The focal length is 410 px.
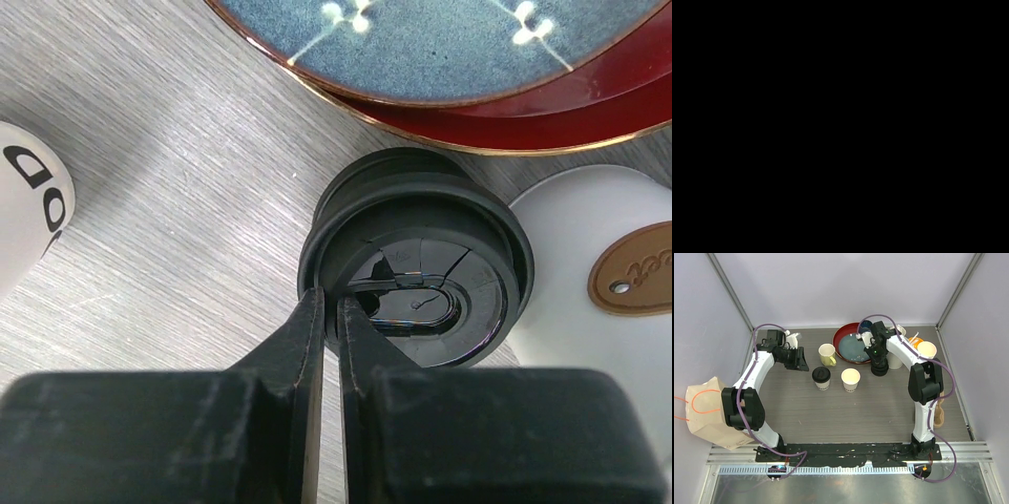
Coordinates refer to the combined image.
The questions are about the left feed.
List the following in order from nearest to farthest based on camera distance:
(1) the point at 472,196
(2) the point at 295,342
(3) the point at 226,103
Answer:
(2) the point at 295,342, (1) the point at 472,196, (3) the point at 226,103

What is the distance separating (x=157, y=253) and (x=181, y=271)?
0.63 inches

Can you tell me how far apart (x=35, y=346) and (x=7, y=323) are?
2.0 centimetres

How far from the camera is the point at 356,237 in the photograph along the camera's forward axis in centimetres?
13.5

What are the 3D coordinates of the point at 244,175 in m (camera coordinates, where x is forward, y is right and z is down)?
(0.196, -0.044, -0.037)

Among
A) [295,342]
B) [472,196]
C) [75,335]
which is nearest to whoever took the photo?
[295,342]

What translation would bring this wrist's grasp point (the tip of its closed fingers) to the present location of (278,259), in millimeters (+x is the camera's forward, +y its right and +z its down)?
(71, -29, -14)

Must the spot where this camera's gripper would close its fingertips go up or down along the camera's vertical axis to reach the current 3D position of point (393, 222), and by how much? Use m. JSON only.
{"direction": "up", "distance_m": 0.027}

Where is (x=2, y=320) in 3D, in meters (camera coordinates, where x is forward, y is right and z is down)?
(0.235, -0.193, 0.040)

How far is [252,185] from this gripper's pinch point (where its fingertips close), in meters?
0.080

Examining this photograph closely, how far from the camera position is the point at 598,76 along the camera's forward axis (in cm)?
17.3

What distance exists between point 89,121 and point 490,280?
0.181m

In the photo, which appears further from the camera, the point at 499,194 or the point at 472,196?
the point at 499,194

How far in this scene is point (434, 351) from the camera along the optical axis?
151mm

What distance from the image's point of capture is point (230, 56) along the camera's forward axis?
6.72 inches

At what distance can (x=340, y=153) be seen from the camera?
19.3cm

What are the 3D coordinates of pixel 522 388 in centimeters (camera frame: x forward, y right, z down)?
(3.4, 1.5, 1.1)

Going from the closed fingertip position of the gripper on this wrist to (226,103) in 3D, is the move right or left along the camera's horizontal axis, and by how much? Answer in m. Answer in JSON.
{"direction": "left", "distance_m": 0.046}

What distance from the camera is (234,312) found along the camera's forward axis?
237mm

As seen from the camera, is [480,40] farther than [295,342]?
Yes

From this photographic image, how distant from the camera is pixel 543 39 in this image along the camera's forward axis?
0.148m

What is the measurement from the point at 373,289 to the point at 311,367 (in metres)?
0.056

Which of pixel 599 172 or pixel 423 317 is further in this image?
pixel 599 172

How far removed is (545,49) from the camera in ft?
0.485

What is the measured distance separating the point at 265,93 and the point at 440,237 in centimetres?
10.4

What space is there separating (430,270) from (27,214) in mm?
153

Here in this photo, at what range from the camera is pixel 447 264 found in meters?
0.134
